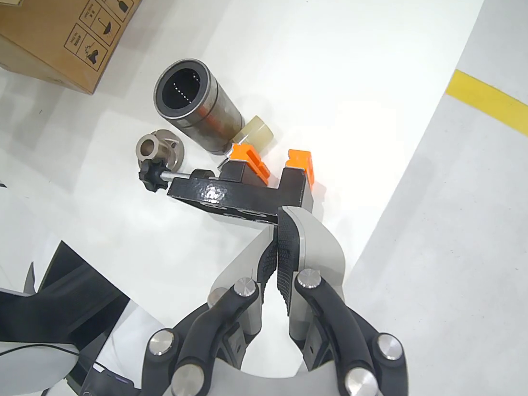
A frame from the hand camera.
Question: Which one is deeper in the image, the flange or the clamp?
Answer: flange

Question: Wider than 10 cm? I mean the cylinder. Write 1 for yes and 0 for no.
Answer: 0

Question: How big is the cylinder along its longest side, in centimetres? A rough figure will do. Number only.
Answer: 8

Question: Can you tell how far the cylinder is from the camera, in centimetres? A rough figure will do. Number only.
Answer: 17

